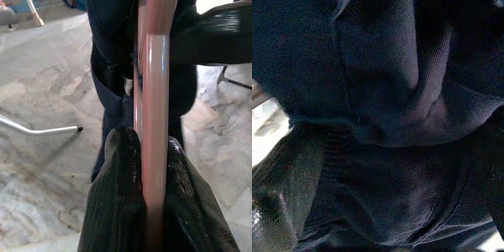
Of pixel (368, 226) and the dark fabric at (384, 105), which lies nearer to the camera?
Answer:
The dark fabric at (384, 105).
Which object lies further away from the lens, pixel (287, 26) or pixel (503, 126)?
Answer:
Pixel (503, 126).
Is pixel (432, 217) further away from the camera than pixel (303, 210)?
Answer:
Yes.
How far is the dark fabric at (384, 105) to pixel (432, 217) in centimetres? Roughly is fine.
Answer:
8 cm.
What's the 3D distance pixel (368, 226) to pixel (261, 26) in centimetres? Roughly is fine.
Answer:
10 cm.
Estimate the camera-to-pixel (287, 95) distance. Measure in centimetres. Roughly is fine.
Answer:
8 cm.
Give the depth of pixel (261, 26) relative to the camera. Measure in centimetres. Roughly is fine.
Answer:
6 cm.
